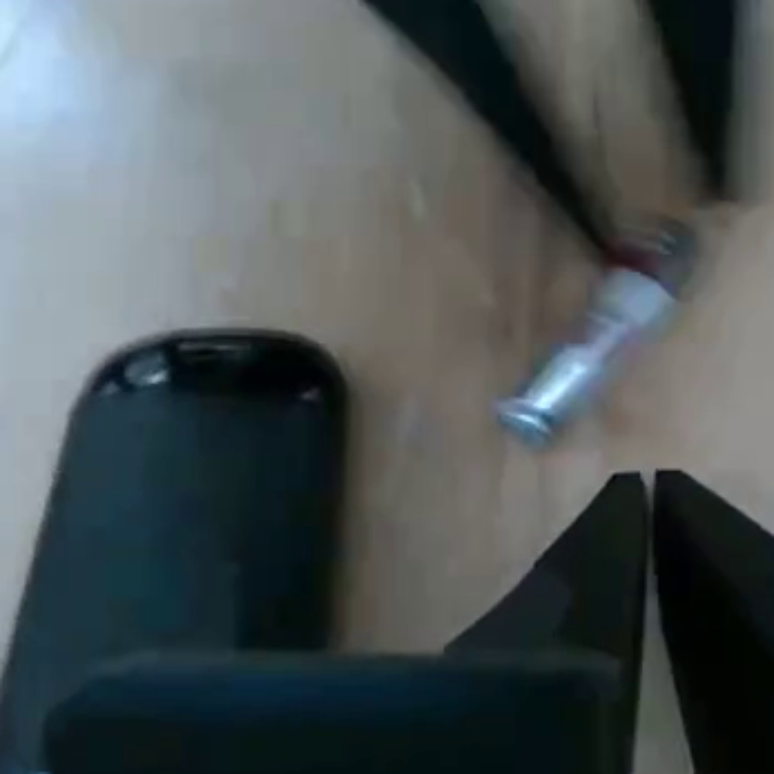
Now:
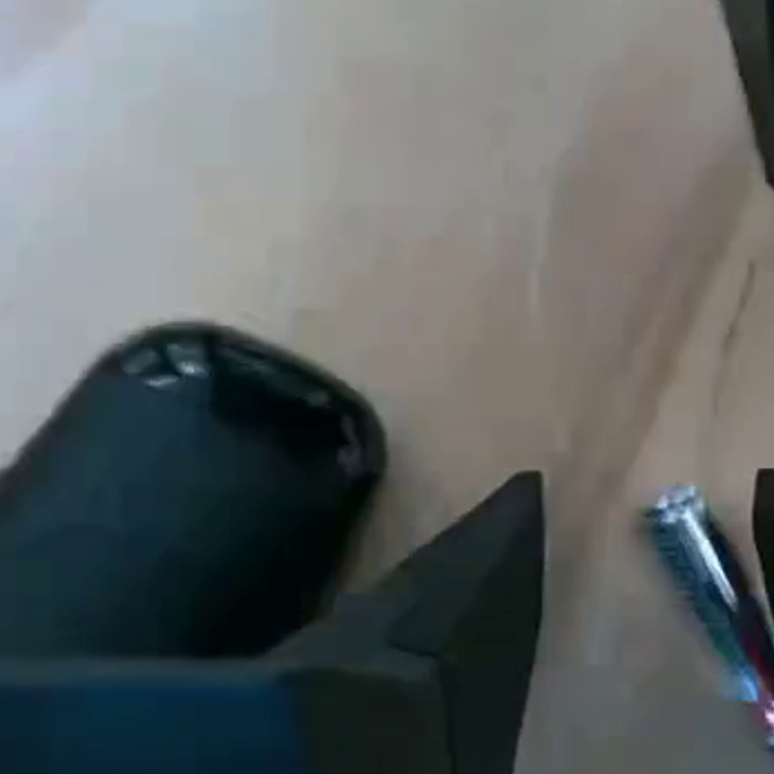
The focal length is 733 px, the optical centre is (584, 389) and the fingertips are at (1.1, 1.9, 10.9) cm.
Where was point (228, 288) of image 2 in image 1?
[161, 301]
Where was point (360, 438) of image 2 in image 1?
[316, 375]
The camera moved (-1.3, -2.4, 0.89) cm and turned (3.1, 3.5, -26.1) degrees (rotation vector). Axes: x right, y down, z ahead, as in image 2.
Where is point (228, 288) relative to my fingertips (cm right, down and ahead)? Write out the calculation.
Same point in image 1: (161, 301)
Lens distortion: small
Without the rotation = (161, 301) rotated by (-3.1, -3.5, 26.1) degrees = (182, 146)
Shift in y = 146 - 288 = -142 px
Pixels from centre = 146 - 389 = -243 px
Depth = (focal length × move down - pixels from centre × move ahead) / shift = (733 × (-2.4) - (-243) × 0.89) / (-142) = (-1759.2 - (-216.27)) / (-142) = -1542.93 / (-142) = 10.9 cm
Right of the camera = (x - centre x) × depth / focal length = (228 - 584) × 10.9 / 733 = -5.3 cm
Down from the camera = (y - centre y) × depth / focal length = (288 - 389) × 10.9 / 733 = -1.5 cm
From the fingertips = (right, down, depth) - fingertips = (-5.3, -1.5, 10.9) - (1.1, 1.9, 10.9) = (-6.4, -3.4, 0.0) cm
Would the fingertips close on that exact spot? no
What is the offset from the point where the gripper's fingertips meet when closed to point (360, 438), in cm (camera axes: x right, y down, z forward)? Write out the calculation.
Same point in image 1: (316, 375)
Lens distortion: small
Without the rotation = (316, 375) rotated by (-3.1, -3.5, 26.1) degrees = (292, 284)
Shift in y = 284 - 438 = -154 px
Pixels from centre = 284 - 389 = -105 px
Depth = (focal length × move down - pixels from centre × move ahead) / shift = (733 × (-2.4) - (-105) × 0.89) / (-154) = (-1759.2 - (-93.45)) / (-154) = -1665.75 / (-154) = 10.8 cm
Right of the camera = (x - centre x) × depth / focal length = (360 - 584) × 10.8 / 733 = -3.3 cm
Down from the camera = (y - centre y) × depth / focal length = (438 - 389) × 10.8 / 733 = 0.7 cm
From the fingertips = (right, down, depth) - fingertips = (-3.3, 0.7, 10.8) - (1.1, 1.9, 10.9) = (-4.4, -1.2, -0.1) cm
Would the fingertips close on that exact spot? maybe
